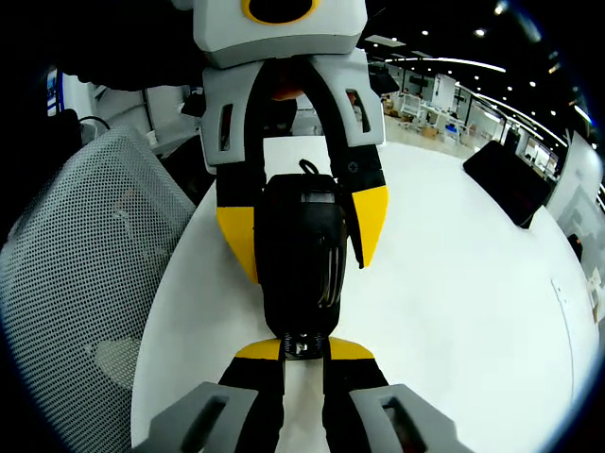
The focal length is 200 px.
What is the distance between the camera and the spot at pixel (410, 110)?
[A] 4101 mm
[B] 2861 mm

B

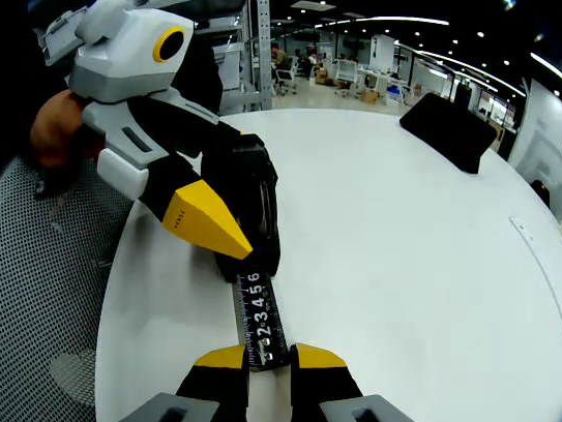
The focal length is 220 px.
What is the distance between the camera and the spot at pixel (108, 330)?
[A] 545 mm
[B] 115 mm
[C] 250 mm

B

